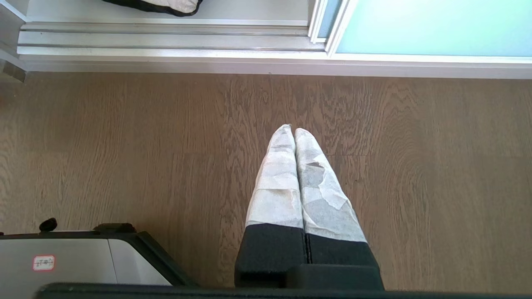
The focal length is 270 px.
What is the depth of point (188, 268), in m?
0.636
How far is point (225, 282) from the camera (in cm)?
63.1
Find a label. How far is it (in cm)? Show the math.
Pixel: (43, 261)
Edge pixels: (33, 263), (54, 263)
Apparent span = 54 − 33 = 21 px
True span ≈ 3.1 cm
Distance from the camera = focal length × true span ÷ apparent span = 270 × 3.1 ÷ 21 = 39.9 cm
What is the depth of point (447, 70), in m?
0.705
